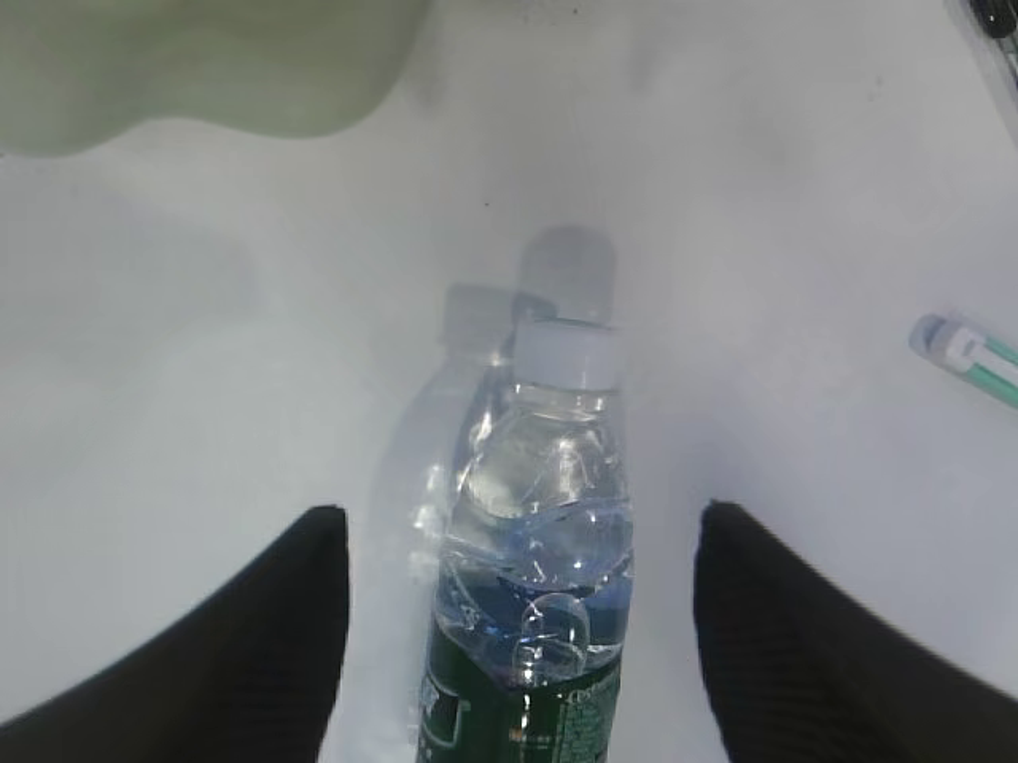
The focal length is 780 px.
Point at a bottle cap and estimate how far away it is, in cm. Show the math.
Position in the image: (560, 353)
Opposite edges: (516, 349), (621, 360)
Apparent span = sqrt((621 - 516)^2 + (360 - 349)^2) = 106 px
Real span: about 3.1 cm
Depth = focal length * real span / apparent span = 780 * 3.1 / 106 = 22.8 cm
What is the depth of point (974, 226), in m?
0.276
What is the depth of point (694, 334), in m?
0.268
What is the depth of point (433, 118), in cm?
24.3
